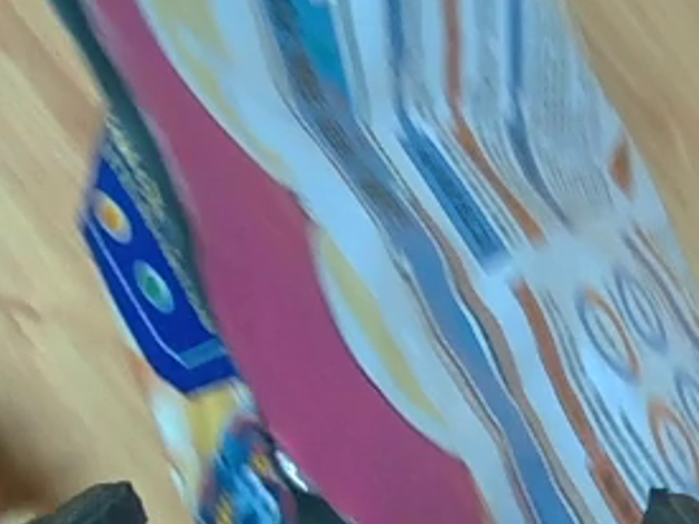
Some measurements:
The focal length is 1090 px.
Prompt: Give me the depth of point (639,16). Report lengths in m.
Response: Roughly 0.456 m from the viewpoint.

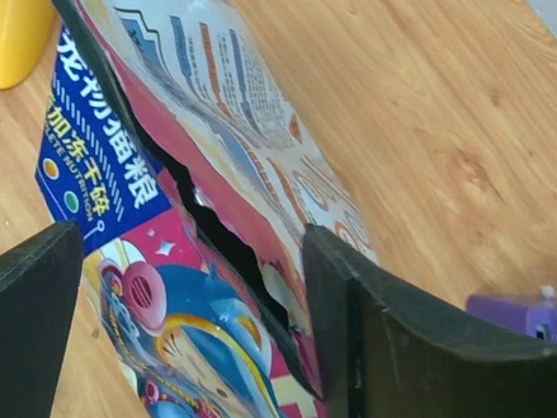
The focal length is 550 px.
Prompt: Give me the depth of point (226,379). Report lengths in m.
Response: Roughly 0.211 m from the viewpoint.

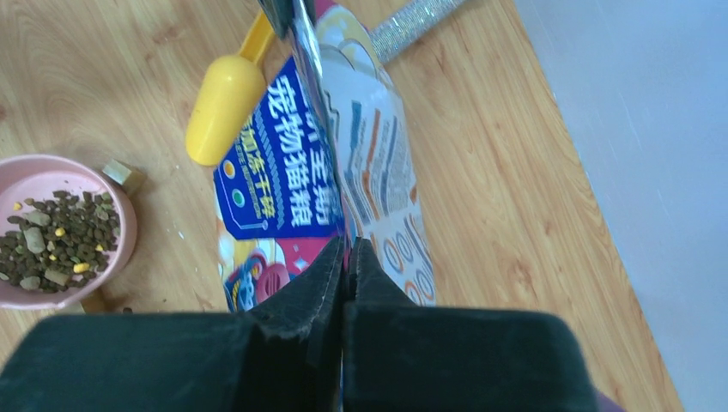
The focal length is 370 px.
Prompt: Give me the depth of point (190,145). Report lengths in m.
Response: Roughly 0.376 m from the viewpoint.

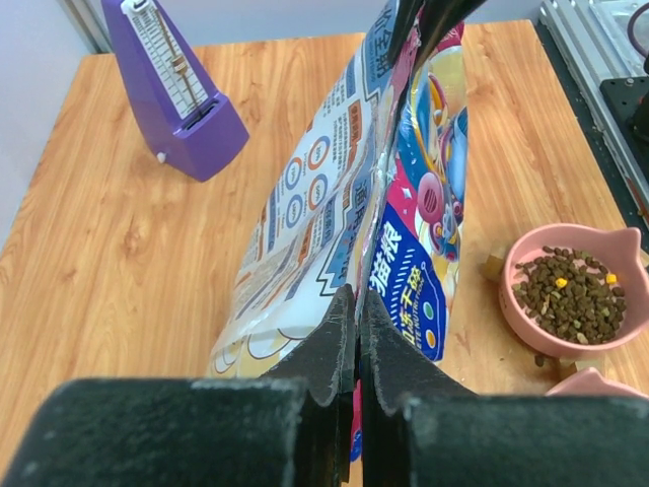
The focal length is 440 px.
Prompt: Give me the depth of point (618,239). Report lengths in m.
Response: Roughly 0.382 m from the viewpoint.

